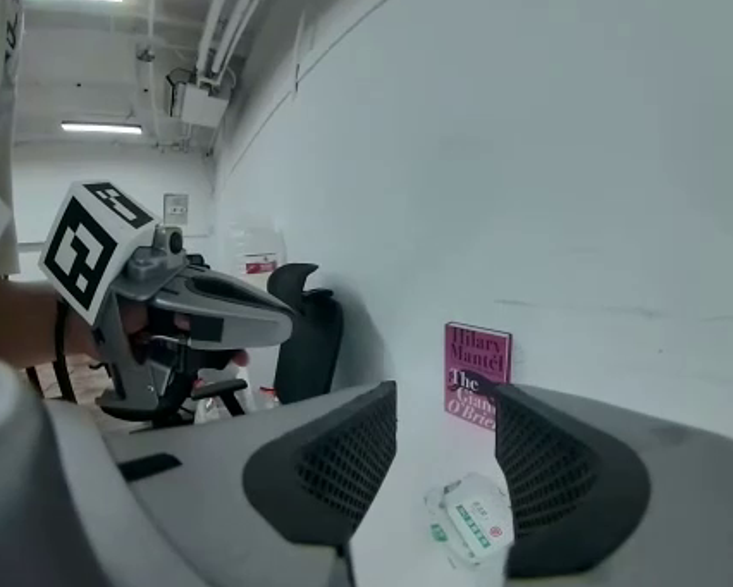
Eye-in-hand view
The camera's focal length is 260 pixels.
<question>What depth would a depth sensor at the camera report for the spot at pixel (649, 339)?</question>
<answer>265 mm</answer>
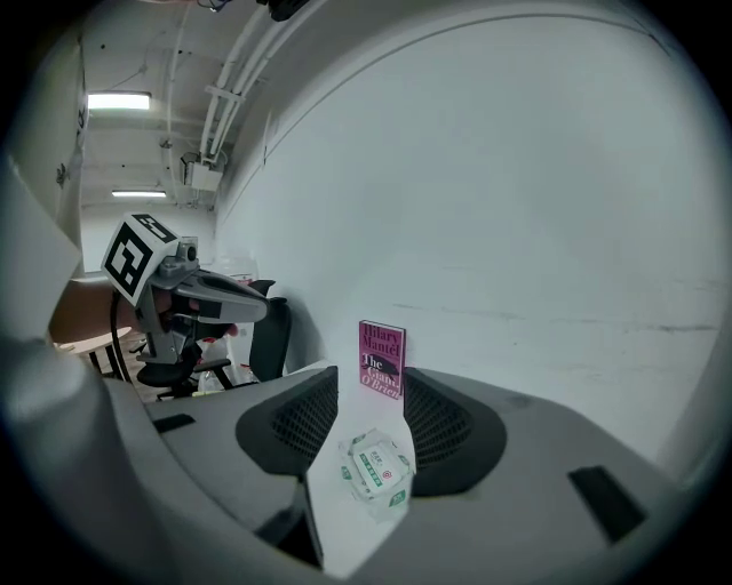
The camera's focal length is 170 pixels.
<question>What depth would a depth sensor at the camera report for the spot at pixel (342, 375)?</question>
<answer>650 mm</answer>
